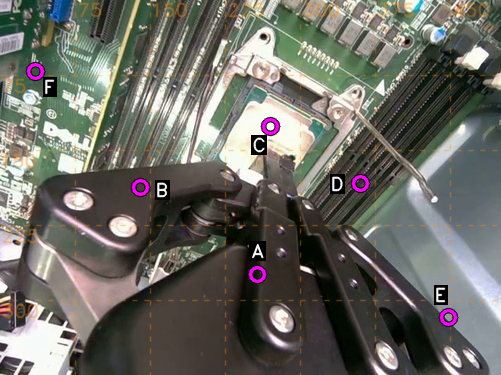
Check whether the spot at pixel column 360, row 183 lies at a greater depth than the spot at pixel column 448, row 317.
Yes
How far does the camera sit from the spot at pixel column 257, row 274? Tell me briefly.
It's 72 mm away.
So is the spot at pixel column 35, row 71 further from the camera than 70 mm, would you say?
Yes
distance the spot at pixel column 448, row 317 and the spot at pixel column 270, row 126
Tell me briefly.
roughly 123 mm
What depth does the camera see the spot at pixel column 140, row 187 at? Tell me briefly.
It's 83 mm away.
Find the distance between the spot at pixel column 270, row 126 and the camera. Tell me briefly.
About 164 mm.
